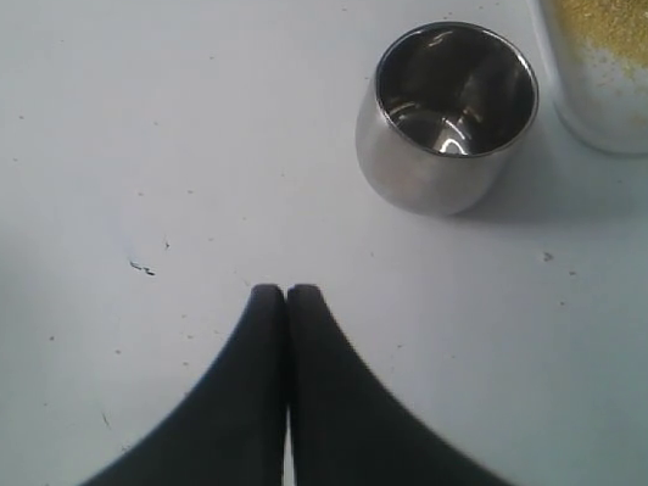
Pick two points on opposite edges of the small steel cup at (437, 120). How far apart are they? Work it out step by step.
True size ≈ 8.8 cm
Edges: (389, 200), (492, 32)
Apparent size = √((492 - 389)² + (200 - 32)²) = 197 px
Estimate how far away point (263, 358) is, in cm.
8.7
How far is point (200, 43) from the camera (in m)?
0.358
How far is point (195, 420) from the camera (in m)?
0.072
